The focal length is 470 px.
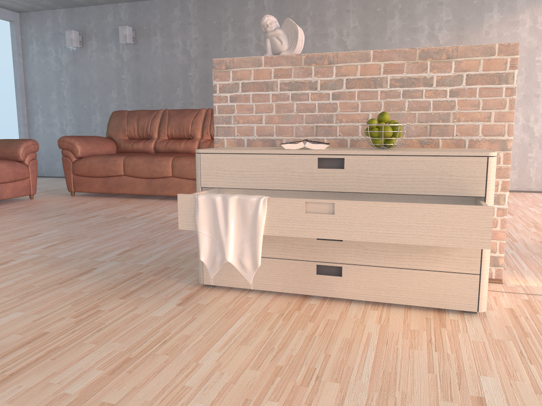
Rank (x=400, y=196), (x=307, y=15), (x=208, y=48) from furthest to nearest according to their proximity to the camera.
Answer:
(x=208, y=48)
(x=307, y=15)
(x=400, y=196)

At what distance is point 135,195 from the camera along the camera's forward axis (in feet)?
16.9

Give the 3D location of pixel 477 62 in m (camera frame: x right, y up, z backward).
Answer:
(0.89, 0.61, -2.03)

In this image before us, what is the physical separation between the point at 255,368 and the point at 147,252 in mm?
1493

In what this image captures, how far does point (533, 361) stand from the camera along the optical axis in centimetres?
141

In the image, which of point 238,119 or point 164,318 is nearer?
point 164,318

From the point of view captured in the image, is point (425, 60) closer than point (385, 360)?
No

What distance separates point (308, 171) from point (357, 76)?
0.62 m

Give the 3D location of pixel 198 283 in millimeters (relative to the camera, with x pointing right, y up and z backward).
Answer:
(-334, -368, -2152)

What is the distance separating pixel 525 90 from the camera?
5.20 m

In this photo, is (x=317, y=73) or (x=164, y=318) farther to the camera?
(x=317, y=73)

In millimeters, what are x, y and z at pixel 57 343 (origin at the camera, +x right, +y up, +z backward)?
(-700, -461, -1539)

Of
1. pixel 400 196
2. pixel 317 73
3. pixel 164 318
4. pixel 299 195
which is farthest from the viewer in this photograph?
pixel 317 73

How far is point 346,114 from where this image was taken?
2.23 meters

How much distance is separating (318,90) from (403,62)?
41 cm

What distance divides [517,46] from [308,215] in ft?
3.91

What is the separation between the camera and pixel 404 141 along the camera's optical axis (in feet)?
7.13

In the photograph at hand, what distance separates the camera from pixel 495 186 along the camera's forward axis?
208 cm

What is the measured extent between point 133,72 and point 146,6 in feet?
2.99

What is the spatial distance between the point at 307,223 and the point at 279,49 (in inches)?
42.1

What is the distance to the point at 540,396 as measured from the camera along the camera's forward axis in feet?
4.01

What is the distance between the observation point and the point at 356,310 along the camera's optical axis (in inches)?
71.5

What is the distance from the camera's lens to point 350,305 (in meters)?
1.87
